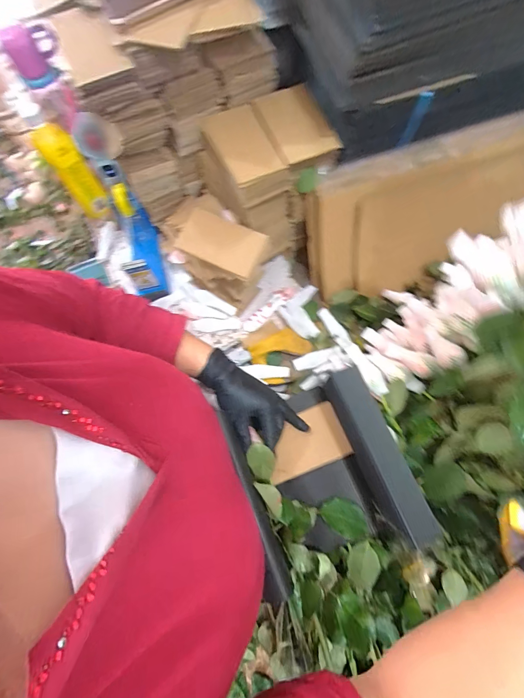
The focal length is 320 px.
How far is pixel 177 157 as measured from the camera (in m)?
0.56

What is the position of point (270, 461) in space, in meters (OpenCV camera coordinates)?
(0.011, 0.151, 0.425)

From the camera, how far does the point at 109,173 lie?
25.79 inches

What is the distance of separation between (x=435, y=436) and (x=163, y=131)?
24.32 inches

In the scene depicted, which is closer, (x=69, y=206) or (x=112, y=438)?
(x=112, y=438)

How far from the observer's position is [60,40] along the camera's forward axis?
1.557ft

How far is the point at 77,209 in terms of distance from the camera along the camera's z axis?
5.976 ft

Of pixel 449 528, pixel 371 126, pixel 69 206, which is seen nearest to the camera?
pixel 449 528

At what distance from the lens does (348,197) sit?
513mm

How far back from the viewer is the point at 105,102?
17.67 inches

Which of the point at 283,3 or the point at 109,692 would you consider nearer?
the point at 109,692

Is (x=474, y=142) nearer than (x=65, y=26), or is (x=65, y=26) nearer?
(x=65, y=26)

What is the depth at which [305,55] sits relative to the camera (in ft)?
1.58

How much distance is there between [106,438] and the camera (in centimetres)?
22.4

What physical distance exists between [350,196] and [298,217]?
104mm

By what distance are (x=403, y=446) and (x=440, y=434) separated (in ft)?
0.18

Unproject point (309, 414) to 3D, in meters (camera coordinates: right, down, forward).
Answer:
(0.072, 0.100, 0.480)

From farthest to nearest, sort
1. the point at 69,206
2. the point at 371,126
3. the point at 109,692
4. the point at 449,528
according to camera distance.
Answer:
the point at 69,206, the point at 371,126, the point at 449,528, the point at 109,692

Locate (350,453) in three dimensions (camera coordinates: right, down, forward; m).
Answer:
(0.127, 0.149, 0.453)

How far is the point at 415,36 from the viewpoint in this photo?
37.4 cm

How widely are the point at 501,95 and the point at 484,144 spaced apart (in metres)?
0.07

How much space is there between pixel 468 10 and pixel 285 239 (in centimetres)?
37.1
